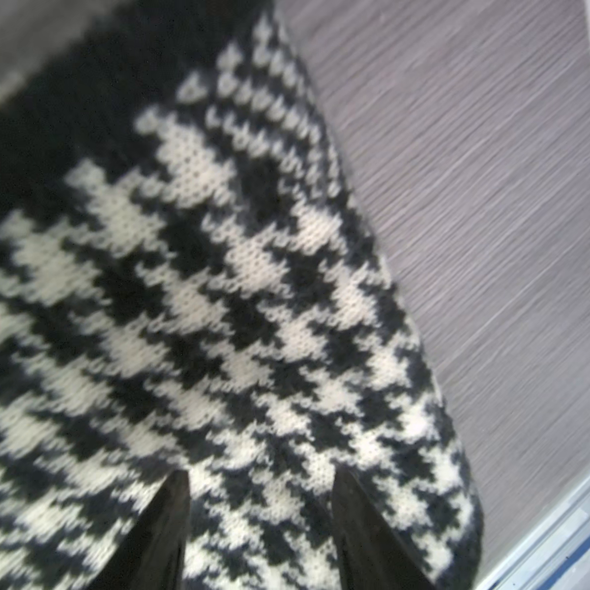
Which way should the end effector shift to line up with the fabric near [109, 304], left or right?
Left, that's it.

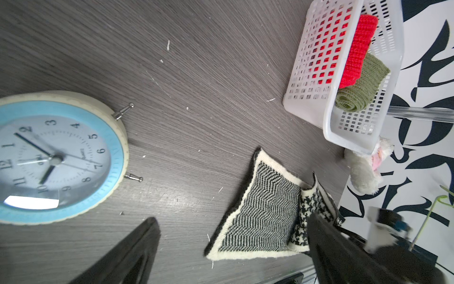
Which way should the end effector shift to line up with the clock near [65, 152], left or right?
Left, that's it.

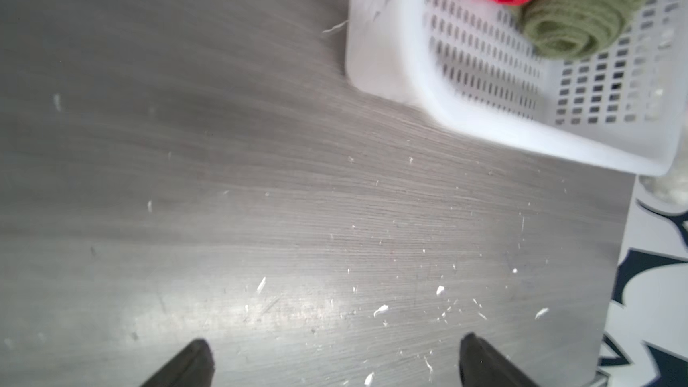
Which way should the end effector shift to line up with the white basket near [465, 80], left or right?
Right, that's it.

